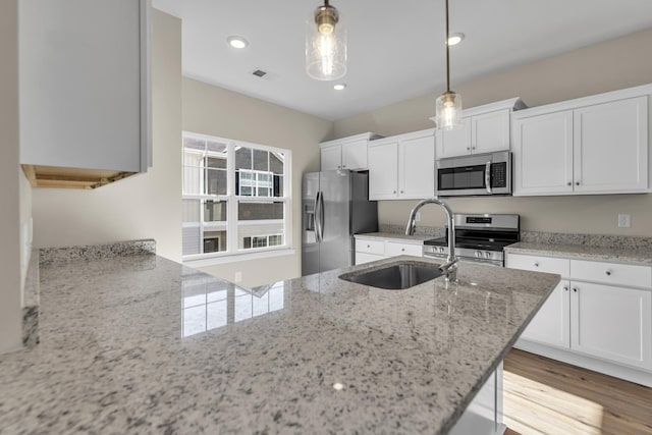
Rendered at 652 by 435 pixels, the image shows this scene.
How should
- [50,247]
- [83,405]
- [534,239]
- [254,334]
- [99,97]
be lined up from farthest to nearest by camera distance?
[534,239], [50,247], [99,97], [254,334], [83,405]

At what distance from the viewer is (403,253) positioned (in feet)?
11.4

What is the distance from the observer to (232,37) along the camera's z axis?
255 centimetres

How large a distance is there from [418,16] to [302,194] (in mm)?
2654

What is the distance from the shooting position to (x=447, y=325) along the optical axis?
2.73 ft

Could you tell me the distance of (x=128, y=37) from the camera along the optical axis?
998 millimetres

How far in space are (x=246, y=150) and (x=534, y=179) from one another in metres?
3.22

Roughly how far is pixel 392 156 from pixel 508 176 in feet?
4.48

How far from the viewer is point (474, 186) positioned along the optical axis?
308cm

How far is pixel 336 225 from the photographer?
3996 mm

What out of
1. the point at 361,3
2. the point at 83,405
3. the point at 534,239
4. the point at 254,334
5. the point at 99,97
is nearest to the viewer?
the point at 83,405

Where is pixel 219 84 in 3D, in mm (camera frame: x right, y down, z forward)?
(-1228, -1539, 3516)

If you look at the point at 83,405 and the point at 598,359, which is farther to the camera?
the point at 598,359

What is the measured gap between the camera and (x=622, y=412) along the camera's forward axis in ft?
6.25

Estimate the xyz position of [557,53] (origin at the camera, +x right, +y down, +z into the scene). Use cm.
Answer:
(217, -154, 286)

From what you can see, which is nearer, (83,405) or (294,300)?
(83,405)

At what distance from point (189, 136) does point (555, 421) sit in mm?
3938

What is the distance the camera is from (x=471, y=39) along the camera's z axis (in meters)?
2.58

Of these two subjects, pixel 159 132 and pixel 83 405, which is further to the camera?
pixel 159 132

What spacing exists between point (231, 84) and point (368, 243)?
97.8 inches

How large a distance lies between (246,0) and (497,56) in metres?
2.32

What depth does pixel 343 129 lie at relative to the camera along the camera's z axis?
190 inches

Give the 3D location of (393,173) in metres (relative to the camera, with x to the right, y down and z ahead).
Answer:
(0.85, -0.55, 3.84)
